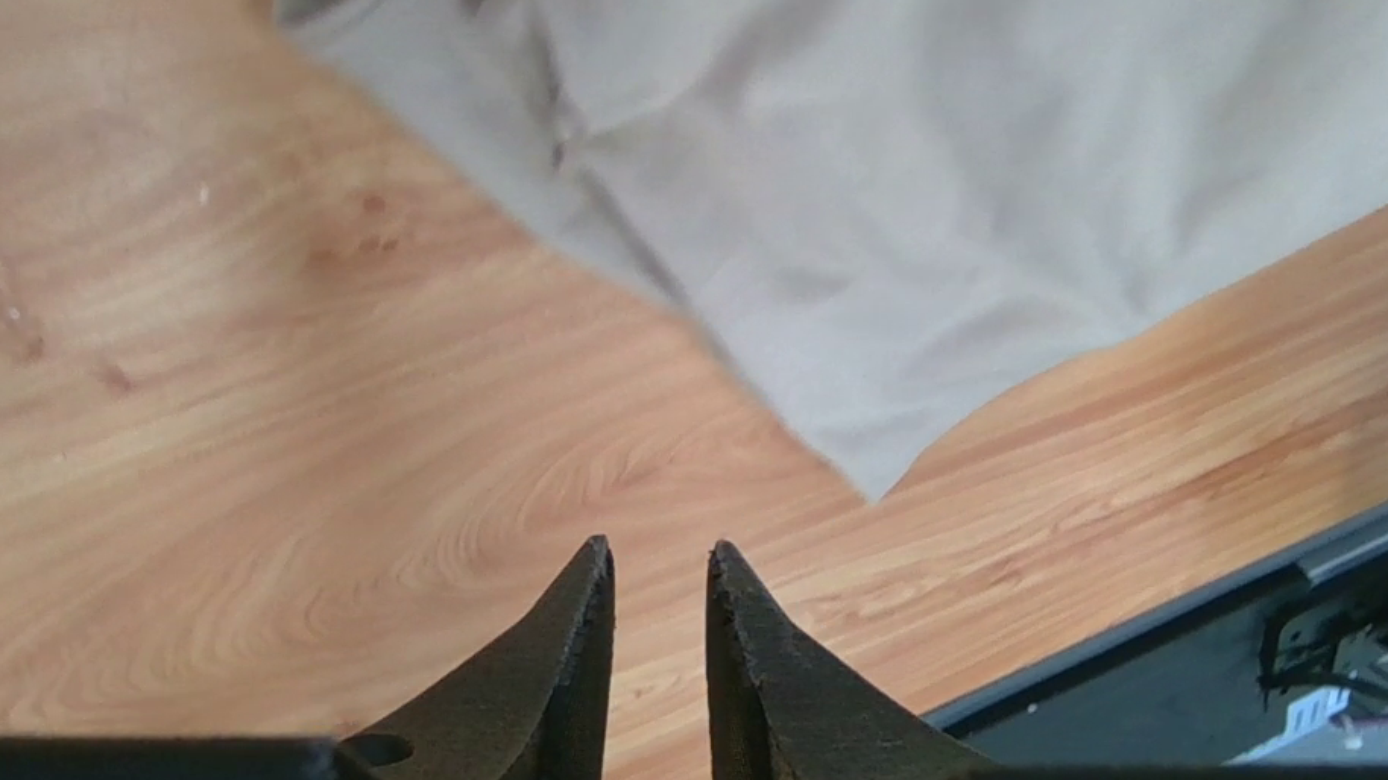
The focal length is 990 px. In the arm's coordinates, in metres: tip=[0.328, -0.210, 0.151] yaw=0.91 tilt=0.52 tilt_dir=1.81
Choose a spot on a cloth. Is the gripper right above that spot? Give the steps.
Cloth: pixel (924, 116)
Spot straight below the gripper: (485, 276)
Offset right in the image ≈ 0.131 m
Offset up in the image ≈ 0.036 m
Image right, in the arm's axes = (cos(yaw), sin(yaw)) = (cos(0.91), sin(0.91)) = (0.614, 0.790)
Image up, in the arm's axes = (-sin(yaw), cos(yaw)) = (-0.790, 0.614)
Move = offset right × image right + offset up × image up = 0.131 × (0.614, 0.790) + 0.036 × (-0.790, 0.614) = (0.052, 0.126) m
Goal = tip + move = (0.328, -0.210) + (0.052, 0.126) = (0.380, -0.084) m
Distance to move = √(0.052² + 0.126²) = 0.136 m
Lined up (within 0.02 m)? 0.136 ≥ 0.02, so no
